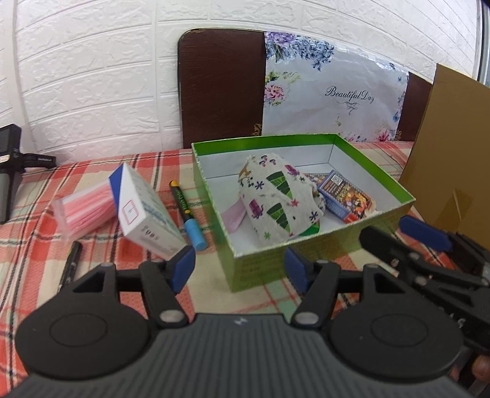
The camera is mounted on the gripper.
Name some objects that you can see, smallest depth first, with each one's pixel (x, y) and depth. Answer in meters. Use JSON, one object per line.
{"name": "green box", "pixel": [246, 264], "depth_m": 0.192}
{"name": "pink straw pack", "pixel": [77, 214], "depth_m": 0.249}
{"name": "patterned white cloth", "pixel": [281, 204], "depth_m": 0.261}
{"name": "yellow and blue marker", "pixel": [192, 228], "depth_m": 0.272}
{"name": "brown wooden chair", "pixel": [221, 72], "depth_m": 0.393}

